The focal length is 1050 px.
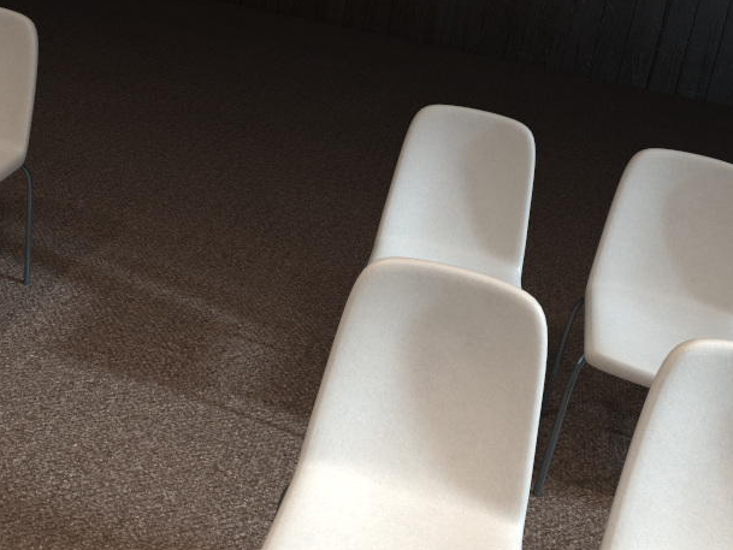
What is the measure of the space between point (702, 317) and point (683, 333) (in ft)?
0.43

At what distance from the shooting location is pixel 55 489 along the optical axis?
266 centimetres

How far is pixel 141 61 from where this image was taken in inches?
244

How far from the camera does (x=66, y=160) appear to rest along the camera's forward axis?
4.56 metres

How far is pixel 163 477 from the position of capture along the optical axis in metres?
2.79

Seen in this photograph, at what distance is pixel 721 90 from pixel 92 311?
19.4 ft

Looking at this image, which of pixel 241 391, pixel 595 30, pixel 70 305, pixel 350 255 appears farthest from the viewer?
pixel 595 30

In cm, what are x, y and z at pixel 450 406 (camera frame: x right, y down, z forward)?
(16, 24, 213)

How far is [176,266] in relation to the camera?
3851 millimetres

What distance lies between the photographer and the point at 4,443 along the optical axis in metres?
2.77

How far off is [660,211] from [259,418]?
1301mm

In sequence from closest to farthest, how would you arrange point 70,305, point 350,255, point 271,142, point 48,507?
point 48,507
point 70,305
point 350,255
point 271,142

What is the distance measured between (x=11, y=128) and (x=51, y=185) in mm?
1013

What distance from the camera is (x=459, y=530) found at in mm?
2083

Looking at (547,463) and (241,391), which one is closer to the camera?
(547,463)

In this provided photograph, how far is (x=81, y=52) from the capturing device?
616cm

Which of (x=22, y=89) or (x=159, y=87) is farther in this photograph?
(x=159, y=87)

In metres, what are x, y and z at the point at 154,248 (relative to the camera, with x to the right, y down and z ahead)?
(-0.79, -0.09, 3.95)

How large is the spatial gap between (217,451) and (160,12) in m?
5.26

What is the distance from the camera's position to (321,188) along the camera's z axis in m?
4.84

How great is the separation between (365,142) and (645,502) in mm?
3711

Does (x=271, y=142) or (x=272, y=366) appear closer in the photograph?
(x=272, y=366)

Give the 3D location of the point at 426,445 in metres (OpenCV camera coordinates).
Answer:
(0.11, 0.32, 2.15)
